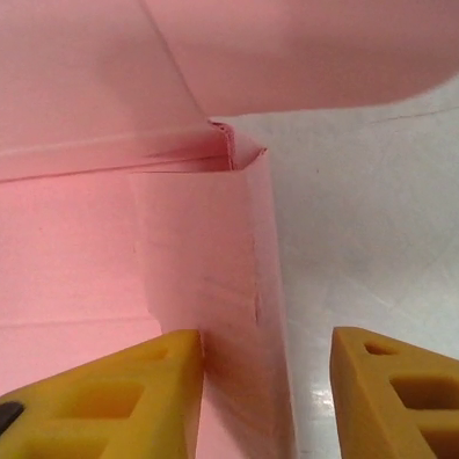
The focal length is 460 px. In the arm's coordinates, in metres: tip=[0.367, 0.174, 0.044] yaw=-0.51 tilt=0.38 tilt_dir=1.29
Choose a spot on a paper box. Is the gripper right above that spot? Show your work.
Paper box: pixel (21, 42)
Where the gripper would land: (264, 354)
Error right in the picture: about -0.067 m
Error up in the picture: about 0.071 m
Picture right, in the arm's axes = (cos(yaw), sin(yaw)) = (cos(-0.51), sin(-0.51)) = (0.873, -0.488)
Picture up, in the arm's axes = (-sin(yaw), cos(yaw)) = (0.488, 0.873)
Move = error right * picture right + error up * picture up = -0.067 * (0.873, -0.488) + 0.071 * (0.488, 0.873) = (-0.024, 0.095) m
New position = tip + move = (0.367, 0.174) + (-0.024, 0.095) = (0.343, 0.269) m
Length of the move = sqrt((-0.024)^2 + 0.095^2) = 0.098 m
Lined up (within 0.02 m)? 0.098 >= 0.02, so no
